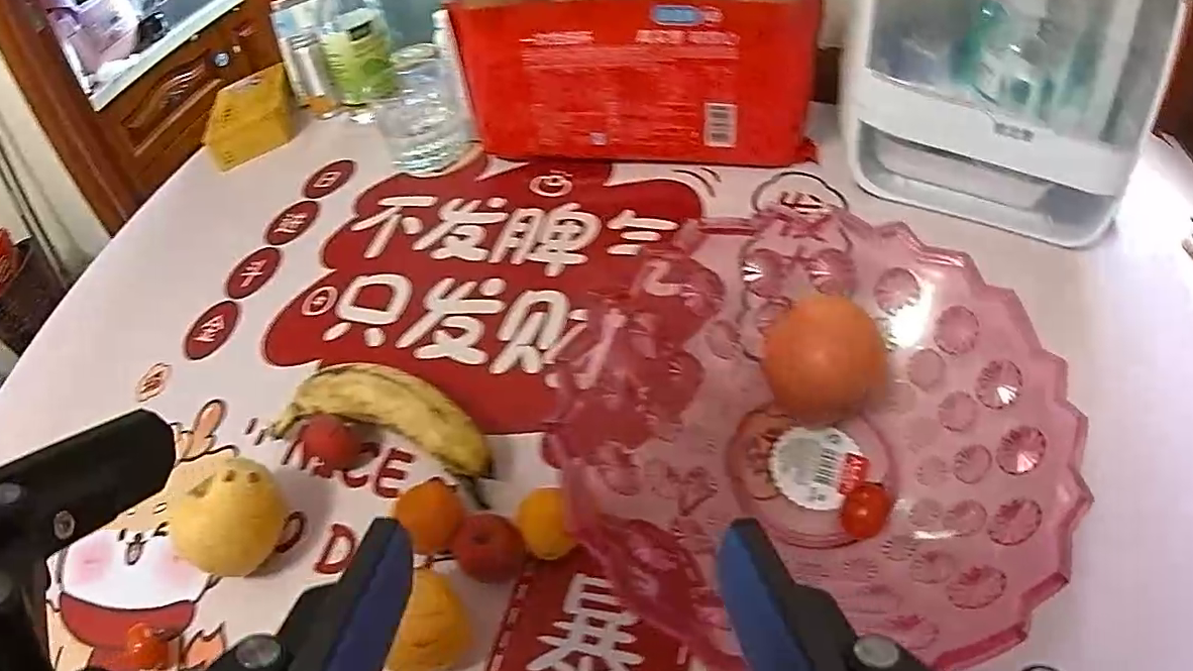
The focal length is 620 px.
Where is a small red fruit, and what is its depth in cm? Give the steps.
Position in the image: (486, 546)
Edge pixels: (462, 522), (516, 575)
Apparent size = sqrt((516 - 462)**2 + (575 - 522)**2) = 76 px
Real size ~ 3.8 cm
Distance = focal length * real size / apparent size = 620 * 3.8 / 76 = 31.0 cm
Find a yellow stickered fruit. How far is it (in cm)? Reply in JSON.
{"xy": [228, 519], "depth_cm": 28.6}
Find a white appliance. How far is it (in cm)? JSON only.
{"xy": [1018, 4], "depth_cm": 28.2}
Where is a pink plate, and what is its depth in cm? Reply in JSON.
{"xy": [671, 441], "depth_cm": 32.2}
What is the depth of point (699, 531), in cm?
29.6
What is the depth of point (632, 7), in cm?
39.0
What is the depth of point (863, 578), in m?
0.263
